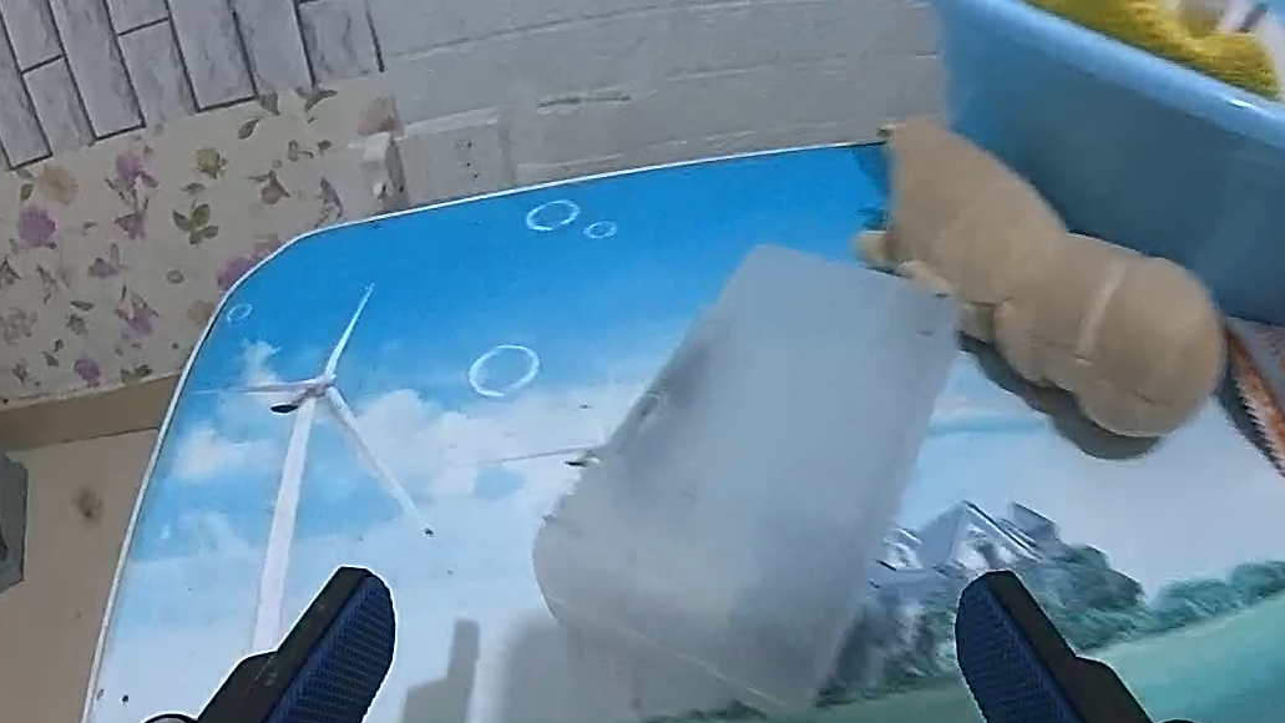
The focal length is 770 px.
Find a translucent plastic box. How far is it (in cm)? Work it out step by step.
Pixel: (743, 493)
Edges: (630, 409), (892, 519)
Span in the image = √((892 − 630)² + (519 − 409)²) = 284 px
Physical span ≈ 5.9 cm
Distance from the camera = focal length × physical span ÷ span in the image = 770 × 5.9 ÷ 284 = 16.0 cm
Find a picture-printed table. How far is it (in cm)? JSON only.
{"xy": [444, 430], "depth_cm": 20.6}
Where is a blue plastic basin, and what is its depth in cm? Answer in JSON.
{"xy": [1204, 181], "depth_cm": 15.7}
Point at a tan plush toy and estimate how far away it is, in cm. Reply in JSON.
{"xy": [1055, 293], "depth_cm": 16.8}
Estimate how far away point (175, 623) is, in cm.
16.2
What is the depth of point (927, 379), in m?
0.169
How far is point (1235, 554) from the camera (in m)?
0.151
